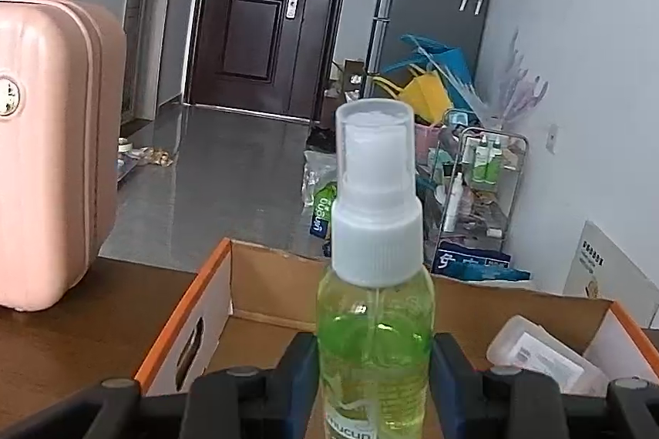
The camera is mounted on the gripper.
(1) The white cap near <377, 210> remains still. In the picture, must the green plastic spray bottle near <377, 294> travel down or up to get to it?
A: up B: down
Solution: A: up
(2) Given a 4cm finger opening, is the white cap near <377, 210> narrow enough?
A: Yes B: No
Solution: A: Yes
